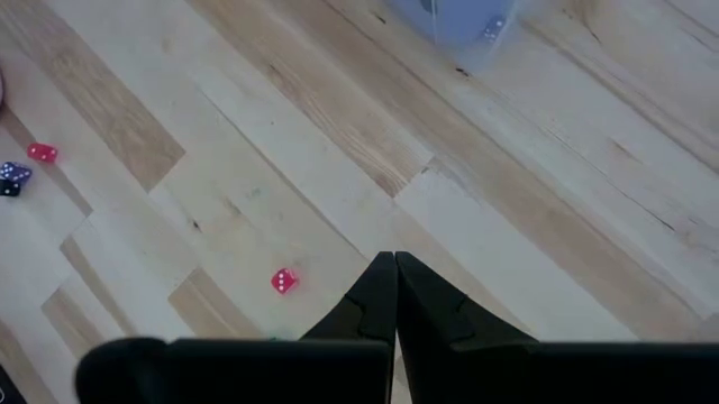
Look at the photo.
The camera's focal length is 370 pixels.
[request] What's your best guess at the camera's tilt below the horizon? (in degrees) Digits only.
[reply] 79
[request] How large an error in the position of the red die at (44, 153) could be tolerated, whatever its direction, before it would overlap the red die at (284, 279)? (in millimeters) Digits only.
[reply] 225
